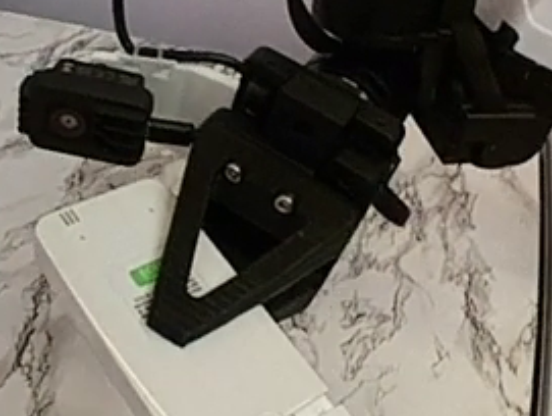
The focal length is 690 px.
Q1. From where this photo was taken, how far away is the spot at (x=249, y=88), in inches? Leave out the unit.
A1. 9.9

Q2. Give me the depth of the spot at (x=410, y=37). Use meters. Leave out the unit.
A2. 0.289

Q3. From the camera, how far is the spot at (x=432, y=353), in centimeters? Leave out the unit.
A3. 43.2

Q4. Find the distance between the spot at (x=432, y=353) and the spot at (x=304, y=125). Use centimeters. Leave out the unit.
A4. 24.6

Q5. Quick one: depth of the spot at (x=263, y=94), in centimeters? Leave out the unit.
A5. 25.0

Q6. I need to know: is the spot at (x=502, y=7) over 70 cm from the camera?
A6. No

